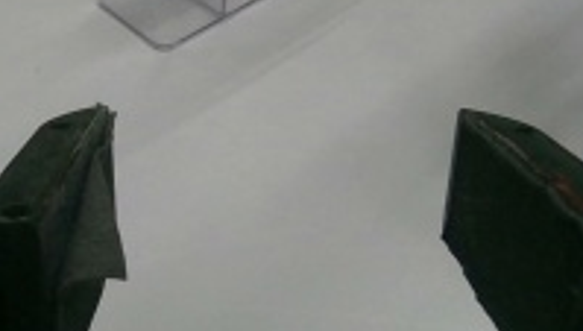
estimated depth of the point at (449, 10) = 37.1cm
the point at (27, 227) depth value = 6.7cm
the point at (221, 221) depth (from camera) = 25.6cm
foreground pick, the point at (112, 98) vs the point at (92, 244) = the point at (92, 244)
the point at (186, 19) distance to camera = 31.3cm
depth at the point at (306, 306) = 23.8cm
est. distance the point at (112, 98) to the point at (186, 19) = 5.7cm
